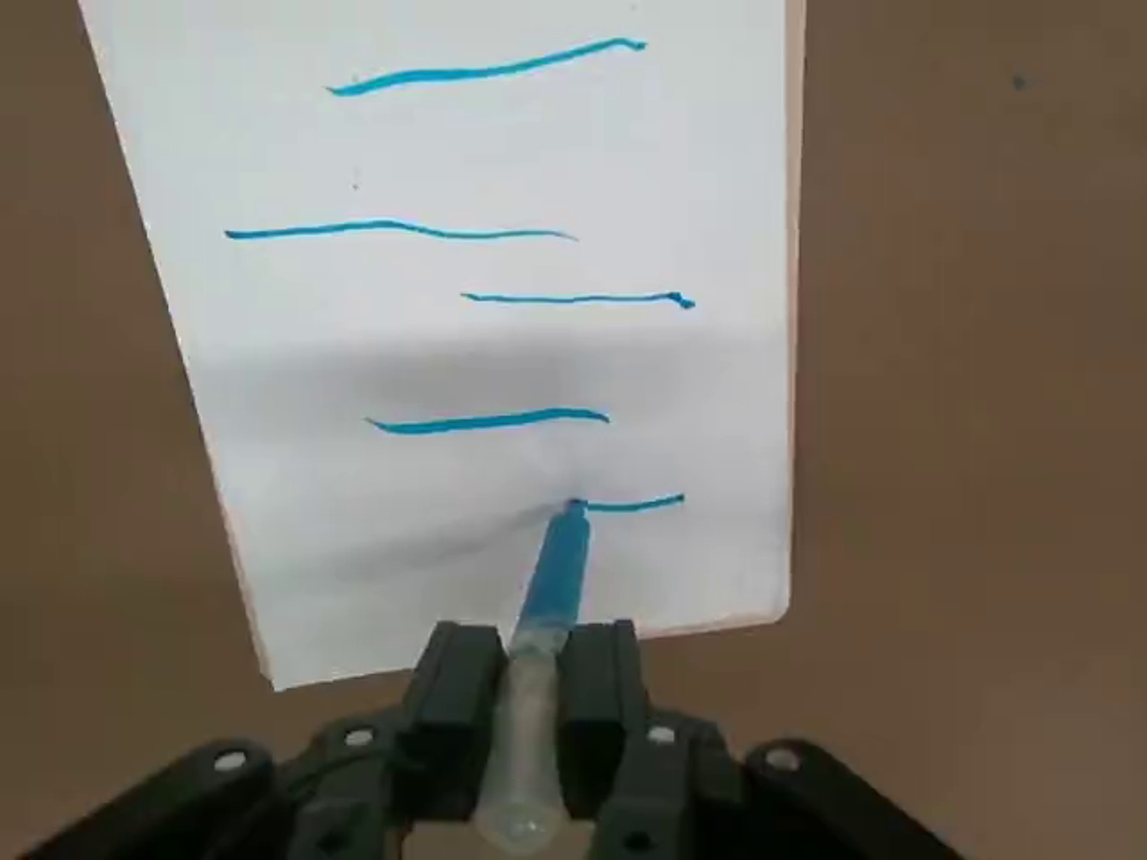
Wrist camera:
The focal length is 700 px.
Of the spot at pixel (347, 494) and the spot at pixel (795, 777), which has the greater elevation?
The spot at pixel (795, 777)
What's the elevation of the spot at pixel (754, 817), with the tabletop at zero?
181 mm
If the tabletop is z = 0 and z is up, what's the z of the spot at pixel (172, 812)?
181 mm
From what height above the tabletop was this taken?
254 mm
